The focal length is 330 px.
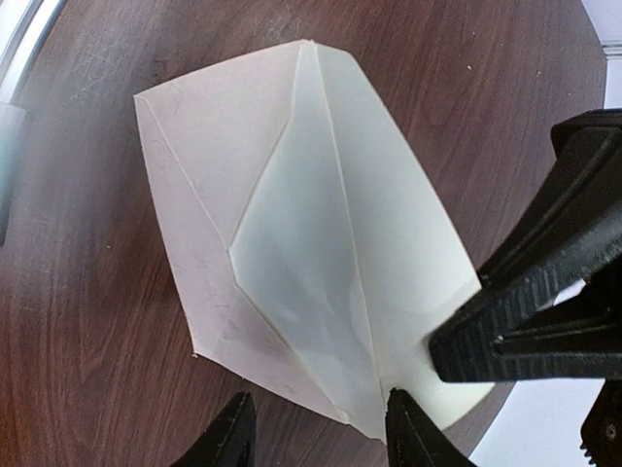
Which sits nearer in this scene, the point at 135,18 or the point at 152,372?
the point at 135,18

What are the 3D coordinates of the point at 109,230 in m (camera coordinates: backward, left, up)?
(-0.161, 0.116, 0.001)

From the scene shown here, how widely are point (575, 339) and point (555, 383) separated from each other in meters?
0.566

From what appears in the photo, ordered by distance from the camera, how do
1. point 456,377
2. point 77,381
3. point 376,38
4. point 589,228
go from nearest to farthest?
point 589,228, point 456,377, point 77,381, point 376,38

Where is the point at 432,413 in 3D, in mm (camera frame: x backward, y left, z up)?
(-79, -33, -51)

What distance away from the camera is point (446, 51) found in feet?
0.774

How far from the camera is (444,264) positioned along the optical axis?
0.071 m

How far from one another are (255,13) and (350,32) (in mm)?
67

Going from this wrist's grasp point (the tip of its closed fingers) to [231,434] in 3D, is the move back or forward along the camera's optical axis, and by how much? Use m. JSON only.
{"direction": "back", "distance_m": 0.025}

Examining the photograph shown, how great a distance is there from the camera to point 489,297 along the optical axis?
0.205ft

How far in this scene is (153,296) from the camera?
0.589 feet

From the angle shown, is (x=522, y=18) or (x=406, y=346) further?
(x=522, y=18)

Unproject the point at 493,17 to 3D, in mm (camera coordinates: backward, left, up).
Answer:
(-255, -182, 219)

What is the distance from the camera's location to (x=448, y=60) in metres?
0.239

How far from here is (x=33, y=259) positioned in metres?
0.141

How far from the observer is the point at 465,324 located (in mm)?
65

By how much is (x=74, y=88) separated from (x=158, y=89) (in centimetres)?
5.0

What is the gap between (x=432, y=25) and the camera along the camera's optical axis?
0.225m

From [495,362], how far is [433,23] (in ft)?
0.867

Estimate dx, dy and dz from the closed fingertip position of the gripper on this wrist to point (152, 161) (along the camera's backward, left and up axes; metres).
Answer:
(-0.071, 0.091, 0.092)

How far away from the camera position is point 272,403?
236mm

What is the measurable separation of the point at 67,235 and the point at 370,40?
232 millimetres

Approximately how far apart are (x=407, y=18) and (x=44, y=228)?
0.940 feet

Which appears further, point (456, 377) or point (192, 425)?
point (192, 425)

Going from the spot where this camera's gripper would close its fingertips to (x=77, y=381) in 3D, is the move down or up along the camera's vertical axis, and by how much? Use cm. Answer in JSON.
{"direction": "down", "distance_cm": 4.6}

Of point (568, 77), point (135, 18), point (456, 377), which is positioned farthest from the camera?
point (568, 77)

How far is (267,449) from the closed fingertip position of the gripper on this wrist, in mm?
213
